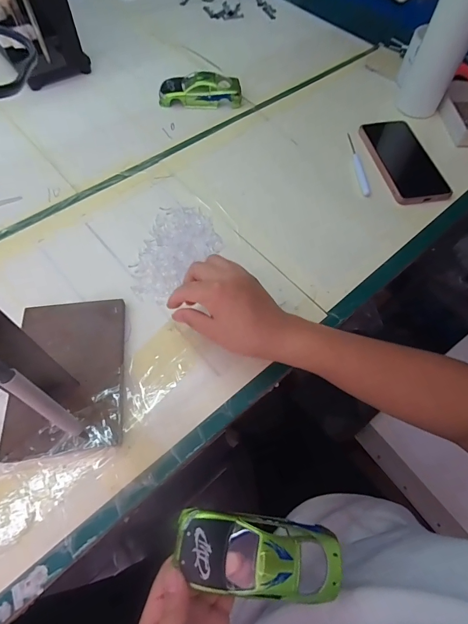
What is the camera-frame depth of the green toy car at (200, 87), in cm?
55.3
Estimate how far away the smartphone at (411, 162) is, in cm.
51.1
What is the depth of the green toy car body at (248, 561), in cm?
26.5
